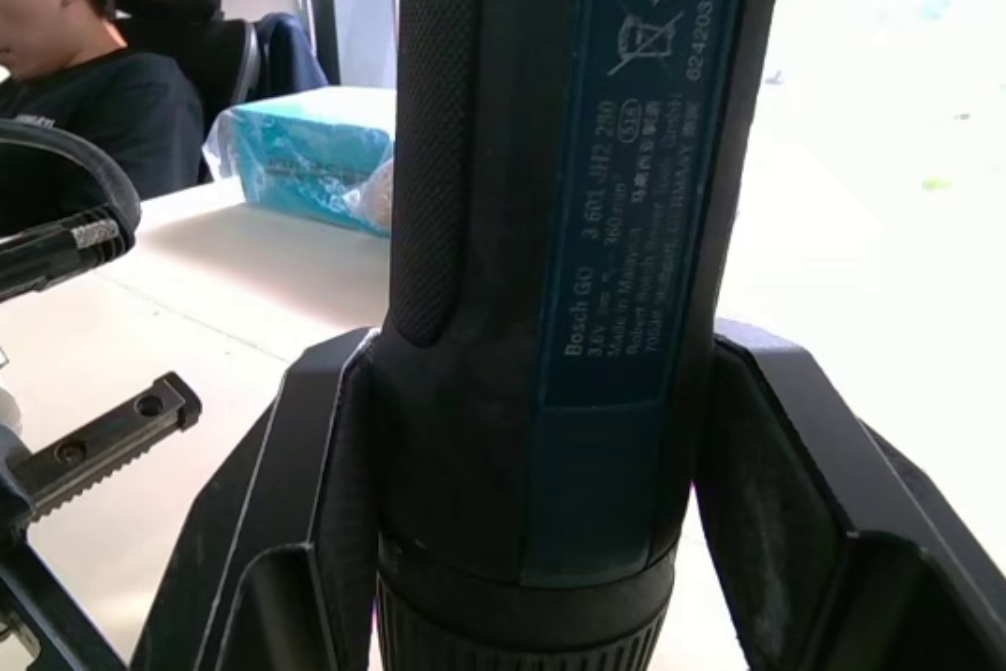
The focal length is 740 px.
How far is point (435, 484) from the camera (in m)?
0.08
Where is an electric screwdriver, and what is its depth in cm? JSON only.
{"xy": [585, 12], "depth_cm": 5.9}
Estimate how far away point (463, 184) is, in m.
0.07
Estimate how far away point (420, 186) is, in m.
0.07
